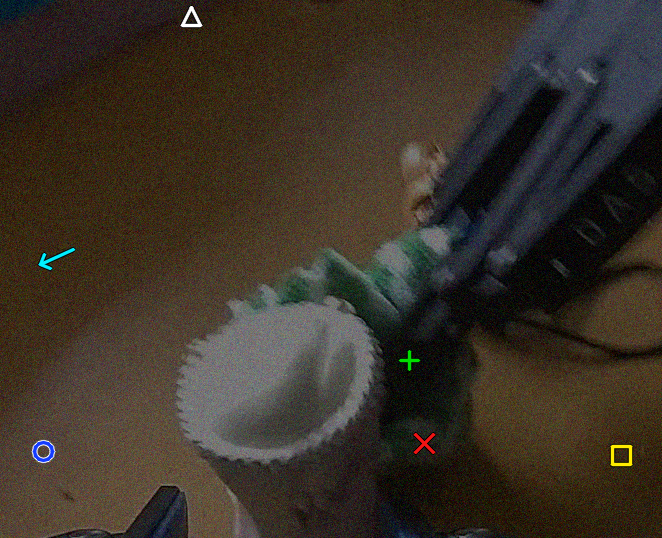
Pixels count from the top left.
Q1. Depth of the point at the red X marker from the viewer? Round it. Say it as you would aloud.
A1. Eighteen centimetres.

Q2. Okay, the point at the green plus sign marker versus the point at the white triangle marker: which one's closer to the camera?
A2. The point at the green plus sign marker.

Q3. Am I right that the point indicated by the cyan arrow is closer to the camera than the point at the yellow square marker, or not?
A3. No.

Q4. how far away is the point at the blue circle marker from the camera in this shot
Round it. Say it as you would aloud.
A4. Twenty-two centimetres.

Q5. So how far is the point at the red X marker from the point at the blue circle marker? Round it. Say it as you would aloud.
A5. Thirteen centimetres.

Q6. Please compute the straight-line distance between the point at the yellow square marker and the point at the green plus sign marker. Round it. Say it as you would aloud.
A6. Nine centimetres.

